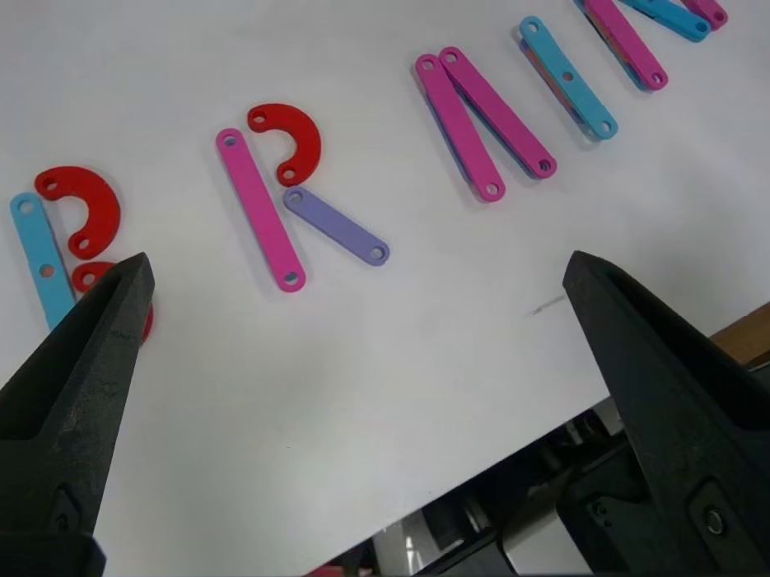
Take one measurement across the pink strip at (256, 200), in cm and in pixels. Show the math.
True span: about 13.1 cm
Edge pixels: (225, 129), (296, 291)
Span in pixels = sqrt((296 - 225)^2 + (291 - 129)^2) = 177 px
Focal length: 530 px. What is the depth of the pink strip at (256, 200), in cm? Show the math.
Distance from the camera = focal length * true span / span in pixels = 530 * 13.1 / 177 = 39.2 cm
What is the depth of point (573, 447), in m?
0.376
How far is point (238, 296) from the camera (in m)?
0.370
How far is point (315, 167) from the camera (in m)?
0.394
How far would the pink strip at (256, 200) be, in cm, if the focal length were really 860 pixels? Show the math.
Distance from the camera = focal length * true span / span in pixels = 860 * 13.1 / 177 = 63.6 cm
